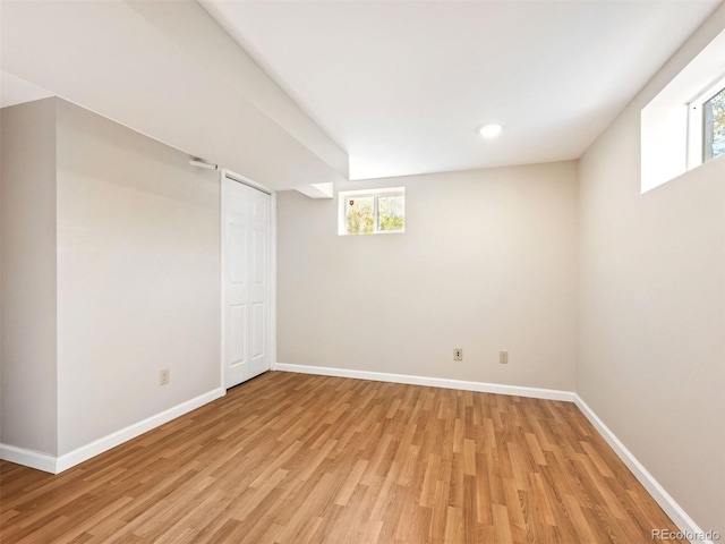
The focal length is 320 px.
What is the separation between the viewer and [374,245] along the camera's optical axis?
3777mm

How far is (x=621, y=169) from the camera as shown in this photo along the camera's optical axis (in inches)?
87.8

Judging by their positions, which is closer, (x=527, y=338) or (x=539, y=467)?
(x=539, y=467)

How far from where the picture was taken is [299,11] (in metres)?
1.36

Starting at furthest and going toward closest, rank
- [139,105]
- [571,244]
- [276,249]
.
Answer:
[276,249] > [571,244] > [139,105]

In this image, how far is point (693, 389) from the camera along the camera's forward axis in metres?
1.47

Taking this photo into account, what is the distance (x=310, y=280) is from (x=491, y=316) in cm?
215

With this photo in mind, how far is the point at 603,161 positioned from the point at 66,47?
3.33 m

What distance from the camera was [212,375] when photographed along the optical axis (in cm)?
314

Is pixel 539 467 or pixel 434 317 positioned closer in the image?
pixel 539 467

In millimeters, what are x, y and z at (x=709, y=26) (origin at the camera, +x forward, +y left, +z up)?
(1392, -1515, 1070)

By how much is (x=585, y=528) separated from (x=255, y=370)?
10.9ft

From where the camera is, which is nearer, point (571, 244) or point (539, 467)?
point (539, 467)

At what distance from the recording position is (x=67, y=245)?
1986mm

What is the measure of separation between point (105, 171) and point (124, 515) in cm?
208

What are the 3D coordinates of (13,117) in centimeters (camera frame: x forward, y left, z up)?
(205, 225, 100)

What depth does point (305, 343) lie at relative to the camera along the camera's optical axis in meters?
4.05

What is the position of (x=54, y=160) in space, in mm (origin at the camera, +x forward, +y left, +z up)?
(1934, 1865, 677)

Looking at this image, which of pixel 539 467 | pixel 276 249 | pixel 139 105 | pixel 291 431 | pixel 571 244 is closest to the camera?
pixel 139 105

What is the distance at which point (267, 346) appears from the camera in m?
4.11

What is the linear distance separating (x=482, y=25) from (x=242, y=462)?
2.77m

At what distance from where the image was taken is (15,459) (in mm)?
2031

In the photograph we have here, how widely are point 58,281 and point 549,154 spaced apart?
156 inches
